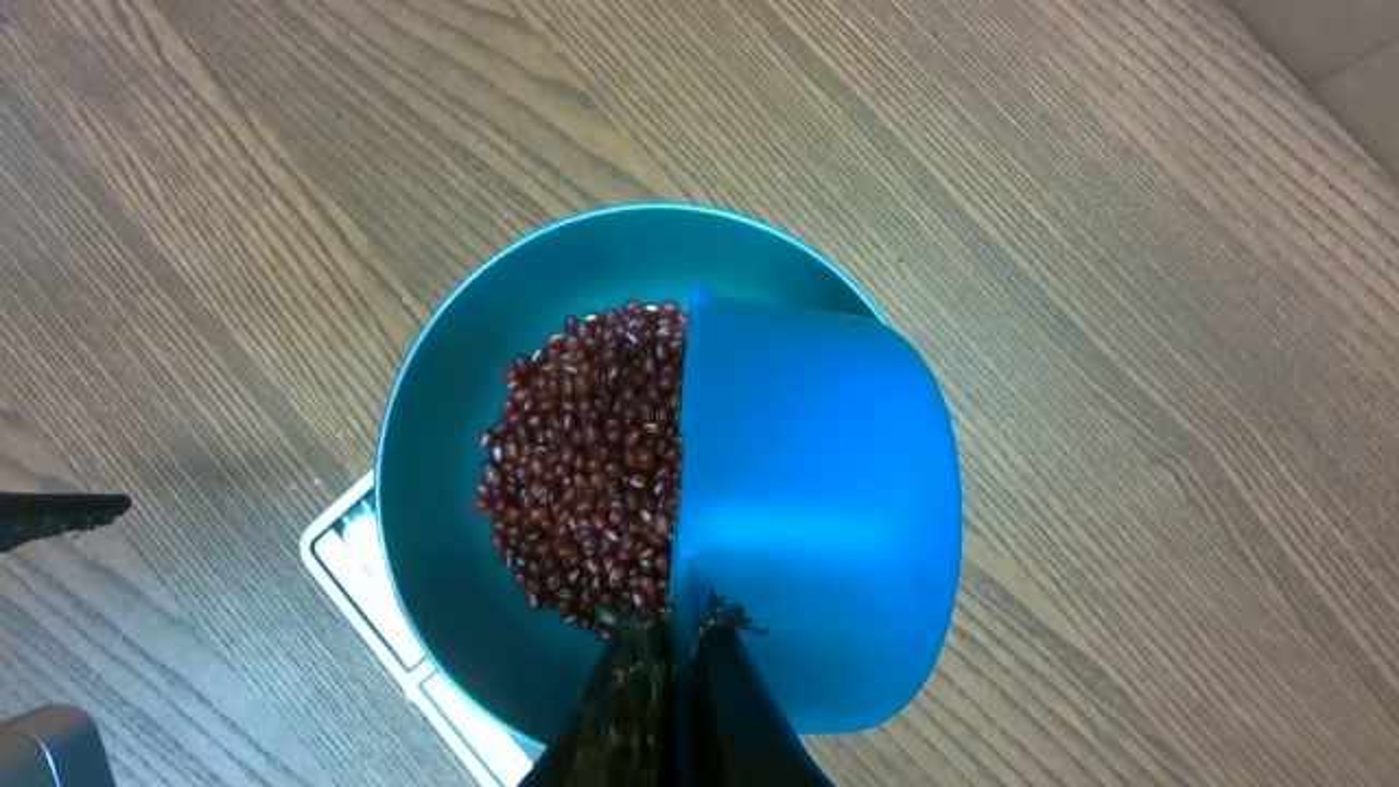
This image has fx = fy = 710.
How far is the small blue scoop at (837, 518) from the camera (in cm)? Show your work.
True size ≈ 4.1 cm
Opposite edges: (680, 509), (961, 526)
Apparent size = √((961 − 680)² + (526 − 509)²) = 282 px
Distance = focal length × true size ÷ apparent size = 710 × 4.1 ÷ 282 = 10.3 cm
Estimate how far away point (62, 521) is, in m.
0.18
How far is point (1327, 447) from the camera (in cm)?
31.5
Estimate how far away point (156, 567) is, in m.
0.31
